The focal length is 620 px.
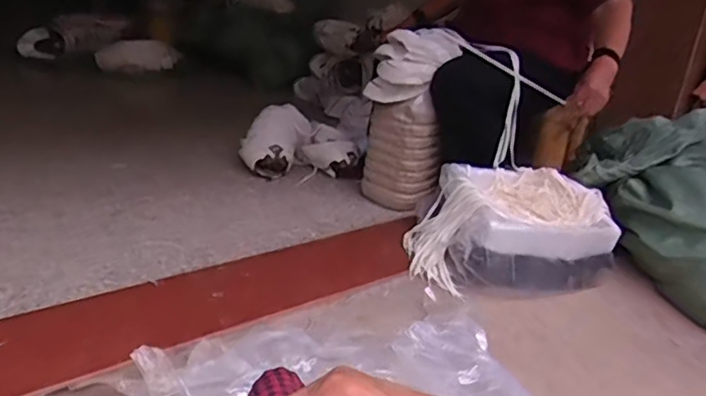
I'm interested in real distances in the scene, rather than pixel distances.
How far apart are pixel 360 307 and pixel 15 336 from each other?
1.937ft

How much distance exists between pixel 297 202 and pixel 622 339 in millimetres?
812

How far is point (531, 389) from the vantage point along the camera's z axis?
46.40 inches

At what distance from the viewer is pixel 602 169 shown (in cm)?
146.1

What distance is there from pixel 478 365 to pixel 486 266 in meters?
0.24

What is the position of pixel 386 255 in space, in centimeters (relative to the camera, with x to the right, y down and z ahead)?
(7.4, 12.9, 139.3)

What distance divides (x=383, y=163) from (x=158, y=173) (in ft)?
1.95

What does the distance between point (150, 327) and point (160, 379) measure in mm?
149

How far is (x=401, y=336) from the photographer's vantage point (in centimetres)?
108.3

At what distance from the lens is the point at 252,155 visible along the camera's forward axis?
1.66 metres

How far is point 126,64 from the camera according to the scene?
2.49 meters

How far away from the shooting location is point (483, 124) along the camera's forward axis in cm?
148.3

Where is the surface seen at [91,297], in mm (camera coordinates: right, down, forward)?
(-469, 178, 1112)

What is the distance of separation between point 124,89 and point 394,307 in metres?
1.79

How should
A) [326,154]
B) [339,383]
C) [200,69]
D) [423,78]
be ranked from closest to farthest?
[339,383], [423,78], [326,154], [200,69]

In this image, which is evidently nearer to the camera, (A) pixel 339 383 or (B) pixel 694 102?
(A) pixel 339 383

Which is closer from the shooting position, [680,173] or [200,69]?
[680,173]

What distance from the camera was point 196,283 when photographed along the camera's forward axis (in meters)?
1.17

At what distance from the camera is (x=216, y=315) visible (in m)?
1.09

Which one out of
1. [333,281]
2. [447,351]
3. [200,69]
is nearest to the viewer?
[447,351]

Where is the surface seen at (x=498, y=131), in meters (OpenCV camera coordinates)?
(0.348, -0.159, 1.484)

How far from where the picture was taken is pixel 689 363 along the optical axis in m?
1.25

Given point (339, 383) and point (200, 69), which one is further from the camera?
point (200, 69)
